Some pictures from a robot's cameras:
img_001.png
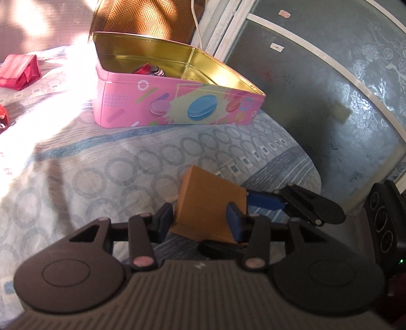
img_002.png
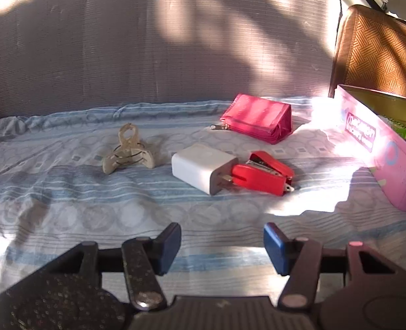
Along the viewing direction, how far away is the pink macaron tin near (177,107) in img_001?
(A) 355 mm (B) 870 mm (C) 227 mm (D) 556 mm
C
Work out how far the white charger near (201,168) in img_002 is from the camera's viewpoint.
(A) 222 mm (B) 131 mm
A
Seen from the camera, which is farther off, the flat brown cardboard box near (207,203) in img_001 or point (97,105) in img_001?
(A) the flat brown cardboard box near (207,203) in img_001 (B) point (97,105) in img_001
B
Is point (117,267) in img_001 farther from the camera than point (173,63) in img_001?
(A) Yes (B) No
B
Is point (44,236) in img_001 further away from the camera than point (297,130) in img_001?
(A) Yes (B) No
B
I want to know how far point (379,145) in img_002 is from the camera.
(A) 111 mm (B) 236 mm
B
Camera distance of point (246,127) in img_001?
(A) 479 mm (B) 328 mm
B
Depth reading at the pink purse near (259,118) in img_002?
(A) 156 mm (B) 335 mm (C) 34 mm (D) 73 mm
B
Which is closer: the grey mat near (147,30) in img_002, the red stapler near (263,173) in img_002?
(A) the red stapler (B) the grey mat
A
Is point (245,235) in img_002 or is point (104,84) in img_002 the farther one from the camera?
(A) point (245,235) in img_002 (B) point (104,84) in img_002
B
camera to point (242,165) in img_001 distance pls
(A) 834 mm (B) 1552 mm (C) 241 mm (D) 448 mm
C
